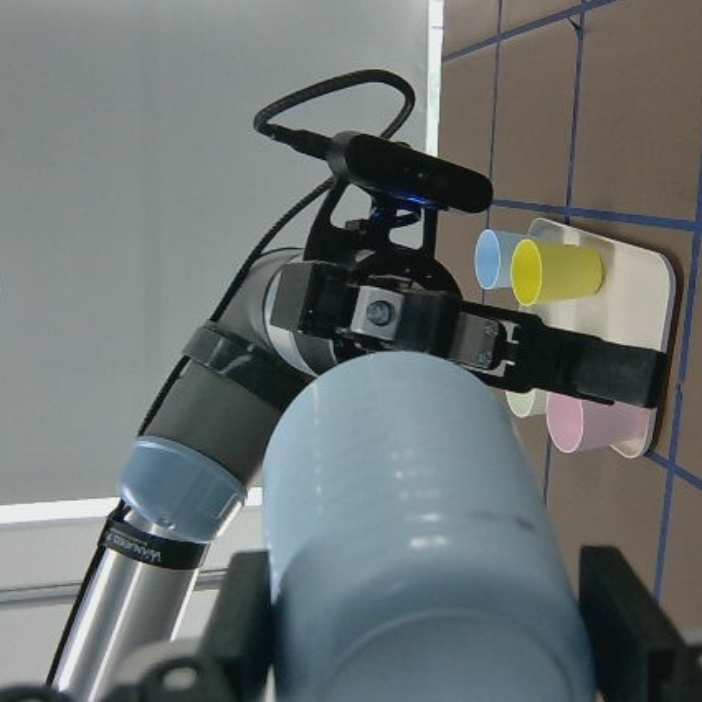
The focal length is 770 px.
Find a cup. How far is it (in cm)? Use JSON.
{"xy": [550, 270], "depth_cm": 85.8}
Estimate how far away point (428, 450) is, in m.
0.16
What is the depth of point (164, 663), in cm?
11.1
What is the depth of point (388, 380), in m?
0.19
